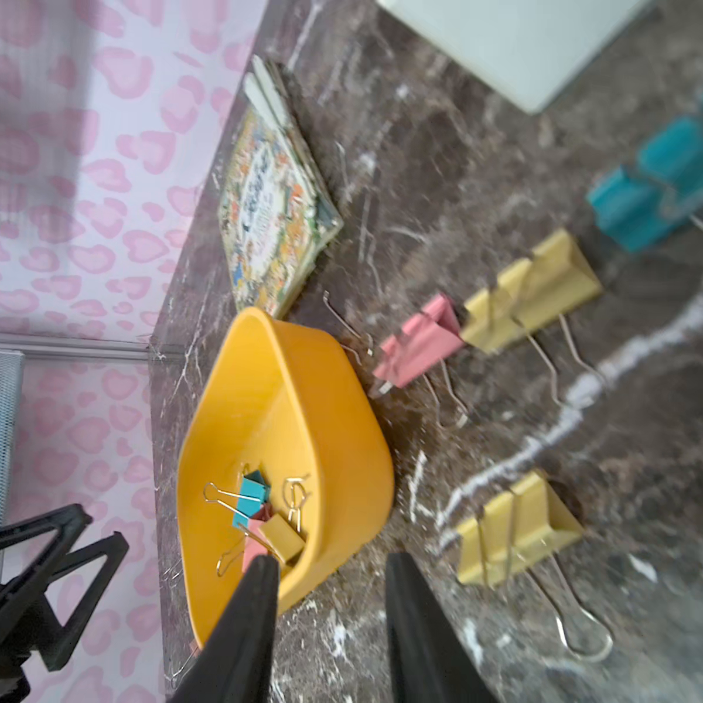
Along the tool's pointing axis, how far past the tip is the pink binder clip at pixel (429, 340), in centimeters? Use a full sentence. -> In the pointing direction, the distance still to close between the jaws and the pink binder clip at pixel (429, 340) is 11.6cm.
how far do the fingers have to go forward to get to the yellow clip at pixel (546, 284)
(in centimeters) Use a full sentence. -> The yellow clip at pixel (546, 284) lies ahead of the gripper tips, along the gripper axis, by 8.1cm.
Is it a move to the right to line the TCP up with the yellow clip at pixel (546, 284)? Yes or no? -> Yes
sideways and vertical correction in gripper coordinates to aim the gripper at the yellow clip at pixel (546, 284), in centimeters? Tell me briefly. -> The gripper should go 8.2cm right and 4.3cm up.
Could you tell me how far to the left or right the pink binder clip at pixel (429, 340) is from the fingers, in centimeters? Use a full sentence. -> To line the gripper up with the pink binder clip at pixel (429, 340), it needs to move 5.0cm right.
